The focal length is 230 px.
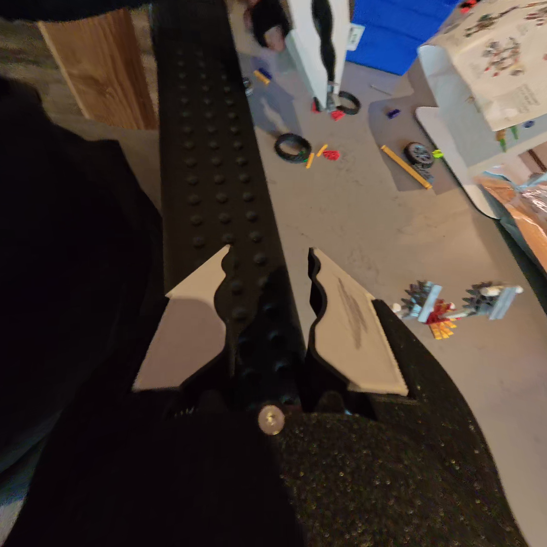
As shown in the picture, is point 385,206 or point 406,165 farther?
point 406,165

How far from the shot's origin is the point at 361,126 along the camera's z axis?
1.096ft

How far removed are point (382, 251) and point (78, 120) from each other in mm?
470

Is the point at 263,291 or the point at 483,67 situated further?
the point at 483,67

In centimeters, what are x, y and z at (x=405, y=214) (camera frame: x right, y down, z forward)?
(16.2, -7.2, 28.2)

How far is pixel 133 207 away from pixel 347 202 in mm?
239

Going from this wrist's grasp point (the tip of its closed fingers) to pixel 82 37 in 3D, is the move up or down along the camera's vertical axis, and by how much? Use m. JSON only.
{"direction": "up", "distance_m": 0.549}

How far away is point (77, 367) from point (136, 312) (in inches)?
2.46

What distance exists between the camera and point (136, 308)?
0.223 meters

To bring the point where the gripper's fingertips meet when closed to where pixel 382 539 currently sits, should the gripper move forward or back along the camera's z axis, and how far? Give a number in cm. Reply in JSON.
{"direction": "back", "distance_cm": 11.6}

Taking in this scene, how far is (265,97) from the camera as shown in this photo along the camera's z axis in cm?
31.2

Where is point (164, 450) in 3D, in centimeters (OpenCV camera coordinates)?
(-2.2, 3.6, 4.6)

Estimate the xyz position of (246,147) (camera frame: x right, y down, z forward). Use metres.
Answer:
(-0.028, -0.130, 0.238)

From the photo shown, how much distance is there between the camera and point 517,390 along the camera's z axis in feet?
0.720

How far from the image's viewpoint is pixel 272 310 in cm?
17.8

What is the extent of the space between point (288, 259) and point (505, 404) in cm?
24.0

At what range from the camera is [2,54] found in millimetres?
1176

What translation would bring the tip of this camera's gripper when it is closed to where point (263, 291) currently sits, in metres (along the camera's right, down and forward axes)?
(-0.009, 0.029, 0.031)

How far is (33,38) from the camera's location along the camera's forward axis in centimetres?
126.6

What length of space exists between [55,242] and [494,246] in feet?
1.489

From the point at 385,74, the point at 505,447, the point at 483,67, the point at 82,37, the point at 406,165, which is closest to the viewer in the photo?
the point at 505,447

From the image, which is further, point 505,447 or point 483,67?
point 483,67

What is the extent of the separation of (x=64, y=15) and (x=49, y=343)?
331 mm

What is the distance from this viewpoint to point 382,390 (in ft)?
0.203

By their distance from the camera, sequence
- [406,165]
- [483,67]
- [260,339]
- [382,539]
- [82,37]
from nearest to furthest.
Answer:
1. [382,539]
2. [260,339]
3. [483,67]
4. [406,165]
5. [82,37]

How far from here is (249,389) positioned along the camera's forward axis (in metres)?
0.155

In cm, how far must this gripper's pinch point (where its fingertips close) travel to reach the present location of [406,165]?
27.2
